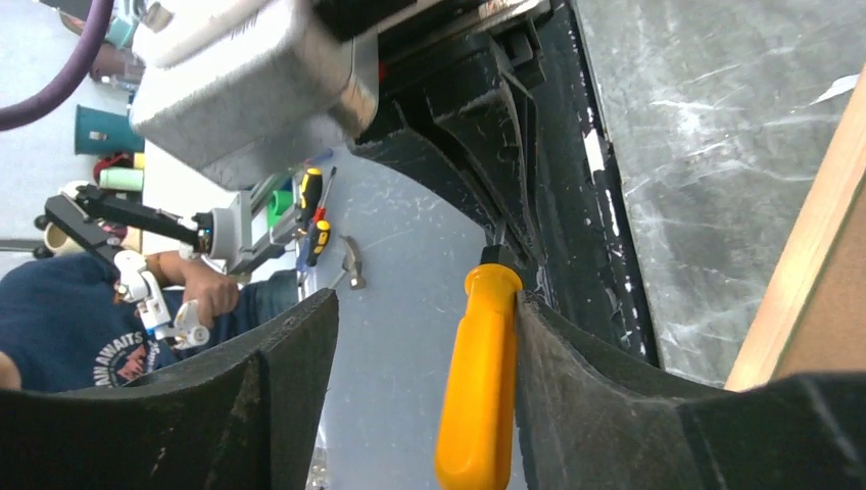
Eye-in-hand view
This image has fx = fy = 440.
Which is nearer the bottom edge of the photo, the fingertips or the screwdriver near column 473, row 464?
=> the screwdriver near column 473, row 464
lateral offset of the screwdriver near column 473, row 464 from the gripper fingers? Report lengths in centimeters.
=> right 1.3 cm
